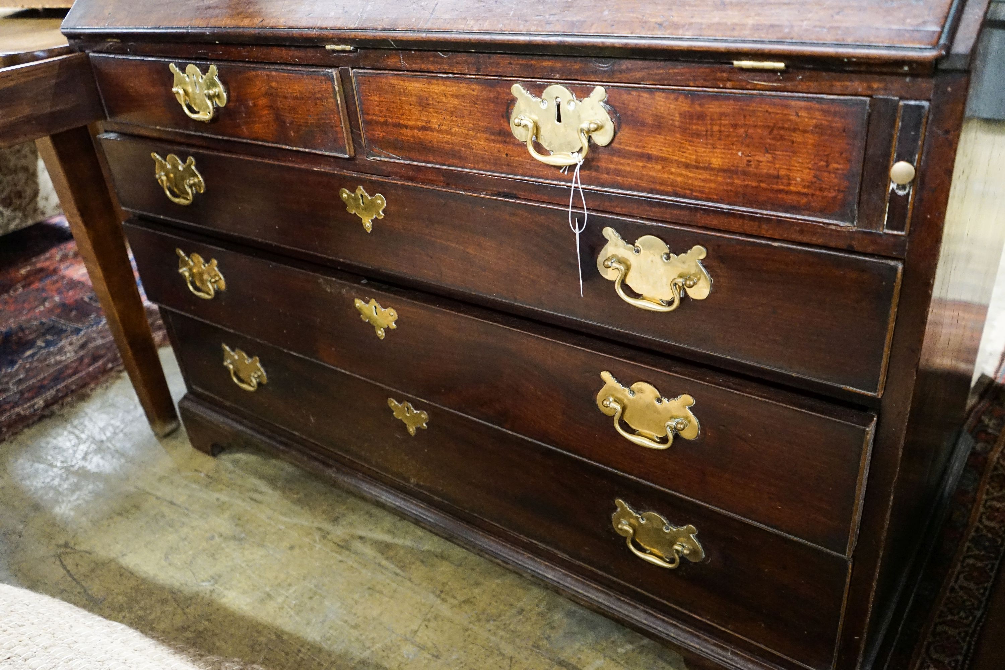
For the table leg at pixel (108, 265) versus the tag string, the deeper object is the table leg.
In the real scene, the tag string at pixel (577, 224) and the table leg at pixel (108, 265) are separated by 0.93 metres, point to point.
